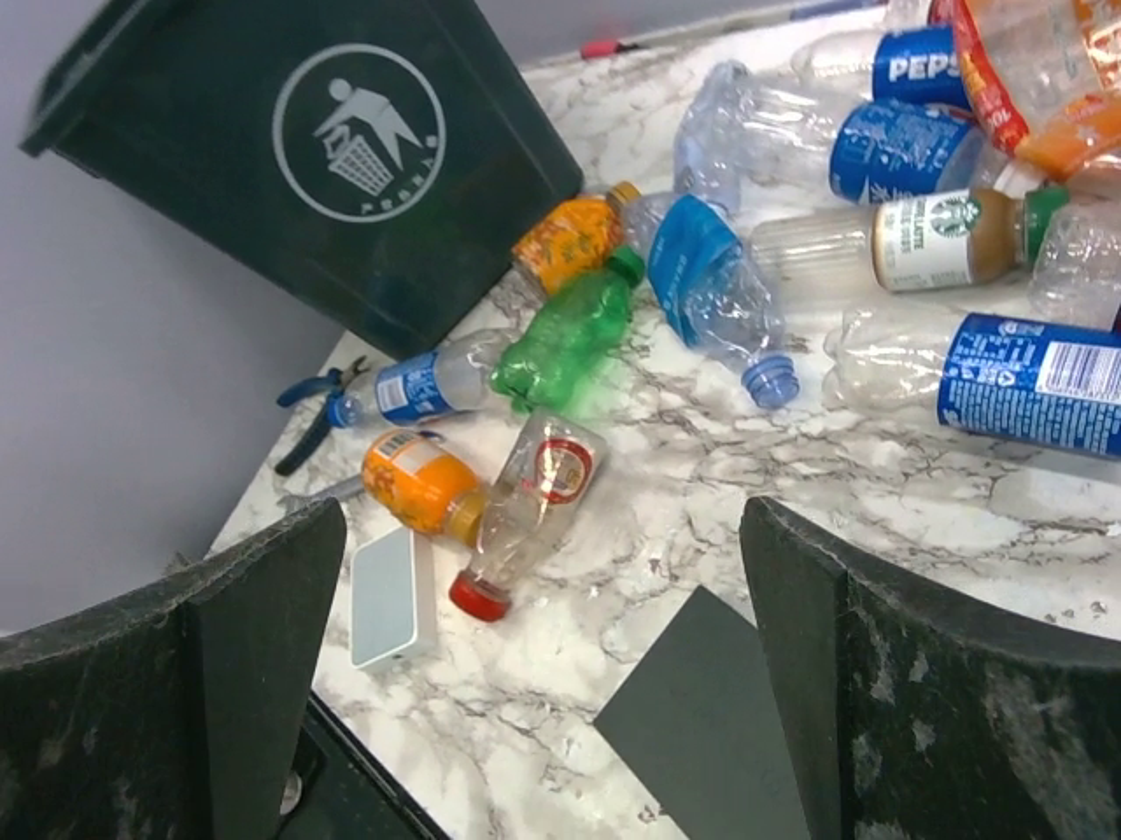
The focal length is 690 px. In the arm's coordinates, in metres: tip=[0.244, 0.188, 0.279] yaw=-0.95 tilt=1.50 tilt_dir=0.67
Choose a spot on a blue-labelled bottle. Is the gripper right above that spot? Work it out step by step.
Blue-labelled bottle: at (719, 305)
Going straight down, the gripper lands at: (849, 727)
Error right in the image ≈ -0.012 m
Error up in the image ≈ 0.252 m
Image right, in the arm's axes = (cos(yaw), sin(yaw)) = (cos(-0.95), sin(-0.95)) = (0.582, -0.813)
Image up, in the arm's axes = (-sin(yaw), cos(yaw)) = (0.813, 0.582)
Move = error right · image right + error up · image up = -0.012 · (0.582, -0.813) + 0.252 · (0.813, 0.582) = (0.198, 0.156) m
New position = tip + move = (0.244, 0.188) + (0.198, 0.156) = (0.442, 0.344) m
Length of the move = √(0.198² + 0.156²) = 0.252 m
Lined up (within 0.02 m)? 0.252 ≥ 0.02, so no
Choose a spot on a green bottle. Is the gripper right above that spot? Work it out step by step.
Green bottle: at (582, 322)
Going straight down, the gripper lands at: (849, 727)
Error right in the image ≈ -0.113 m
Error up in the image ≈ 0.284 m
Image right, in the arm's axes = (cos(yaw), sin(yaw)) = (cos(-0.95), sin(-0.95)) = (0.582, -0.813)
Image up, in the arm's axes = (-sin(yaw), cos(yaw)) = (0.813, 0.582)
Move = error right · image right + error up · image up = -0.113 · (0.582, -0.813) + 0.284 · (0.813, 0.582) = (0.165, 0.257) m
New position = tip + move = (0.244, 0.188) + (0.165, 0.257) = (0.409, 0.445) m
Length of the move = √(0.165² + 0.257²) = 0.305 m
Lined up (within 0.02 m)? 0.305 ≥ 0.02, so no
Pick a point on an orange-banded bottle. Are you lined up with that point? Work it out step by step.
Orange-banded bottle: at (578, 235)
Going straight down, the gripper lands at: (849, 727)
Error right in the image ≈ -0.111 m
Error up in the image ≈ 0.377 m
Image right, in the arm's axes = (cos(yaw), sin(yaw)) = (cos(-0.95), sin(-0.95)) = (0.582, -0.813)
Image up, in the arm's axes = (-sin(yaw), cos(yaw)) = (0.813, 0.582)
Move = error right · image right + error up · image up = -0.111 · (0.582, -0.813) + 0.377 · (0.813, 0.582) = (0.242, 0.310) m
New position = tip + move = (0.244, 0.188) + (0.242, 0.310) = (0.486, 0.498) m
Length of the move = √(0.242² + 0.310²) = 0.393 m
Lined up (within 0.02 m)? 0.393 ≥ 0.02, so no
